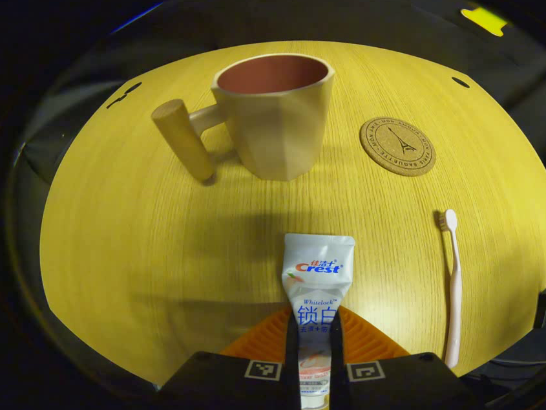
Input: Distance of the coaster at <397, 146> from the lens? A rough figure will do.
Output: 18 centimetres
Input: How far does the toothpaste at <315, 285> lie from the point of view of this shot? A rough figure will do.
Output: 12 centimetres
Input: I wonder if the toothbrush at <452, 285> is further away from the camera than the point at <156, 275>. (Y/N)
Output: N
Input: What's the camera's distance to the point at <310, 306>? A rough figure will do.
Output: 12 centimetres
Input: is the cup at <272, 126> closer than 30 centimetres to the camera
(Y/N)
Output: Y
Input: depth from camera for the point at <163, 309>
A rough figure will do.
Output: 15 centimetres
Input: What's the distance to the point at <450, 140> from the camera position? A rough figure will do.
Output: 18 centimetres
